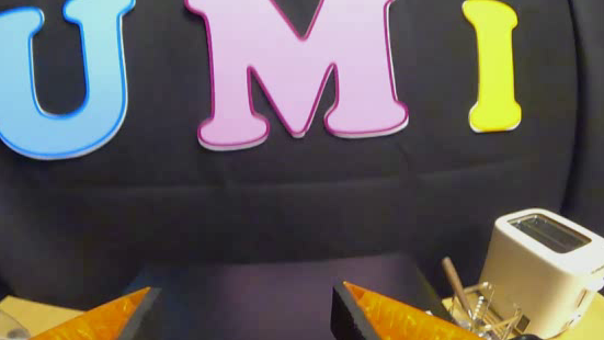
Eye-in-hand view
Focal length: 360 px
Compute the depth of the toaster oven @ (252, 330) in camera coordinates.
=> Roughly 277 mm
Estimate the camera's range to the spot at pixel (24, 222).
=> Roughly 515 mm
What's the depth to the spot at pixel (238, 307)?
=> Roughly 311 mm
